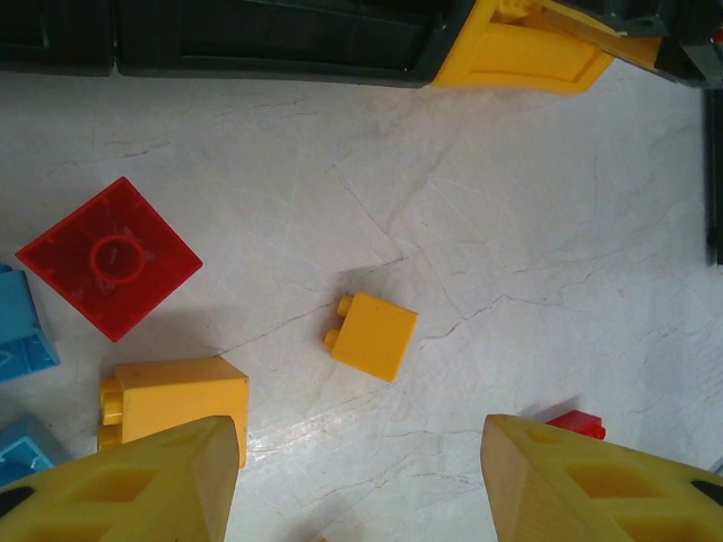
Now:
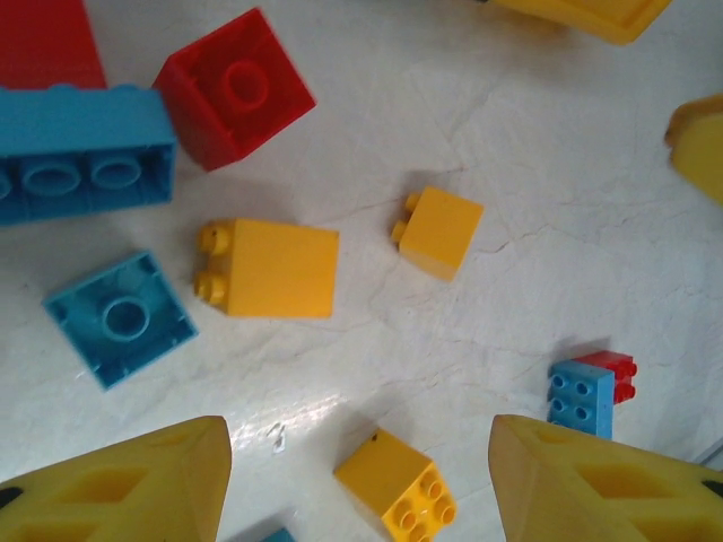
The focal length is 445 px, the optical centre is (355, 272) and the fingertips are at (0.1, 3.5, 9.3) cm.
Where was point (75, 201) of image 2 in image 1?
out of view
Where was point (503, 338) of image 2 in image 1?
[459, 420]
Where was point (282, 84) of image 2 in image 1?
[161, 251]
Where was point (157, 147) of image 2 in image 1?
[19, 339]
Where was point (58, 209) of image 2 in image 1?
out of view
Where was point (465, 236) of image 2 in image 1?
[401, 343]
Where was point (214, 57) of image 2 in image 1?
[75, 238]
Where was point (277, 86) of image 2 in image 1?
[155, 255]
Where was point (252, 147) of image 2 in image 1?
[130, 325]
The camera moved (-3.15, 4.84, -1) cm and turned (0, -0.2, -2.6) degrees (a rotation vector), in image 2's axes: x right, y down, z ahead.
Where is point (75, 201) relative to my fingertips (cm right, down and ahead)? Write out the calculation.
Match in image 1: out of view, so can't triangulate
Depth by eye ~ 13.3 cm
Right of the camera = (x - centre x) * depth / focal length = (75 - 355) * 13.3 / 445 = -8.4 cm
Down from the camera = (y - centre y) * depth / focal length = (201 - 272) * 13.3 / 445 = -2.1 cm
From the fingertips = (right, down, depth) - fingertips = (-8.4, -2.1, 13.3) - (0.1, 3.5, 9.3) = (-8.5, -5.6, 4.0) cm
Between the fingers? no
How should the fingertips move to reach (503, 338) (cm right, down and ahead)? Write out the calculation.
Match in image 1: (459, 420)
Lens distortion: small
Corrected for the turn = (459, 420) rotated by (0, 0.2, 2.6) degrees = (454, 425)
Parallax in y = 425 - 338 = 87 px
Pixels from centre = 425 - 272 = 153 px
Depth = (focal length * move down - pixels from centre * move ahead) / parallax = (445 * 4.84 - 153 * (-1)) / 87 = (2153.8 - (-153)) / 87 = 2306.8 / 87 = 26.5 cm
Right of the camera = (x - centre x) * depth / focal length = (503 - 355) * 26.5 / 445 = 8.8 cm
Down from the camera = (y - centre y) * depth / focal length = (338 - 272) * 26.5 / 445 = 3.9 cm
From the fingertips = (right, down, depth) - fingertips = (8.8, 3.9, 26.5) - (0.1, 3.5, 9.3) = (8.7, 0.4, 17.2) cm
Between the fingers? no
